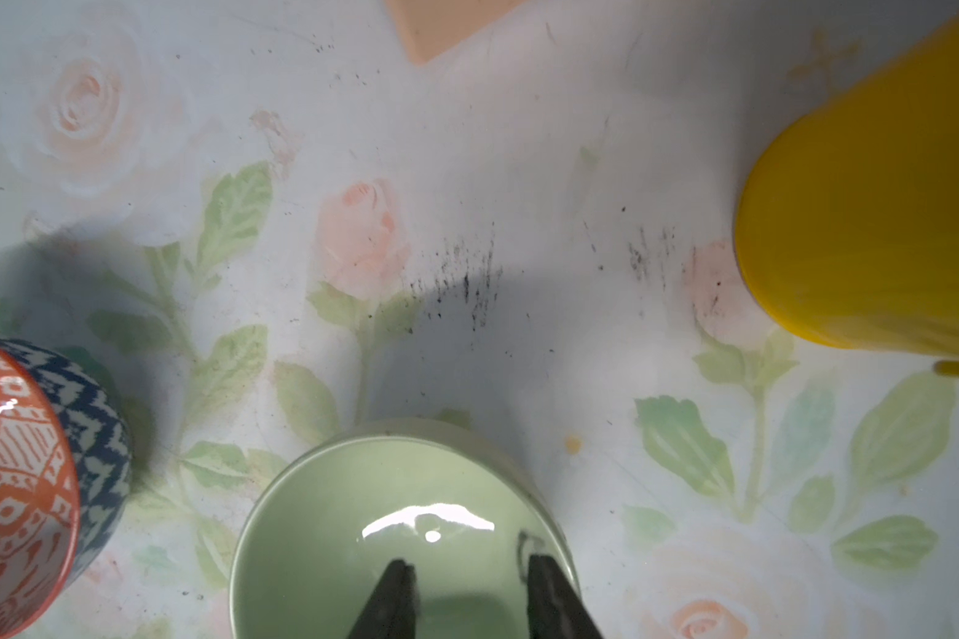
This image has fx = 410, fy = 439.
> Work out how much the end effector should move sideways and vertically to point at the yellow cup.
0.104 m right, 0.066 m up
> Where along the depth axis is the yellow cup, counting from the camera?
0.101 m
